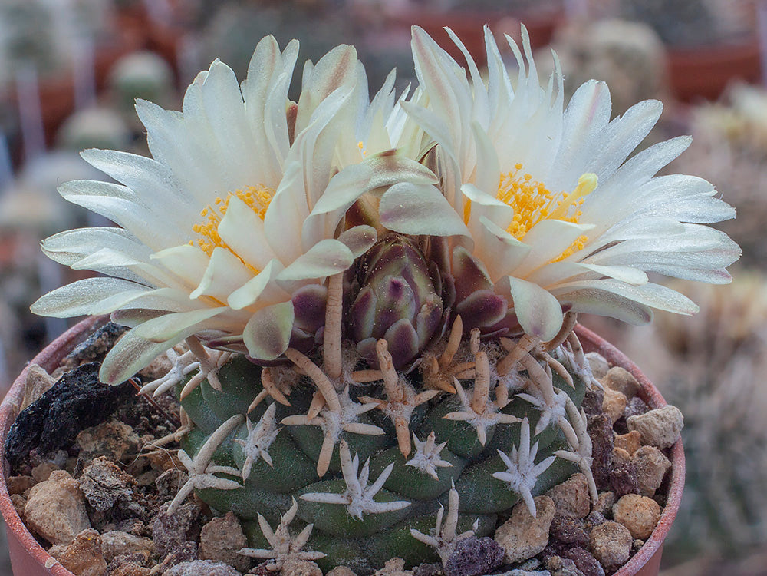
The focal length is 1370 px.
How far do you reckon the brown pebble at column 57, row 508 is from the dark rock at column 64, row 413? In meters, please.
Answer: 0.010 metres
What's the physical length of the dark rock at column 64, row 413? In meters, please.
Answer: 0.013 metres
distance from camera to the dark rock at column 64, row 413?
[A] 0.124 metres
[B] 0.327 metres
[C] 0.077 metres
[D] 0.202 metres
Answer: [A] 0.124 metres
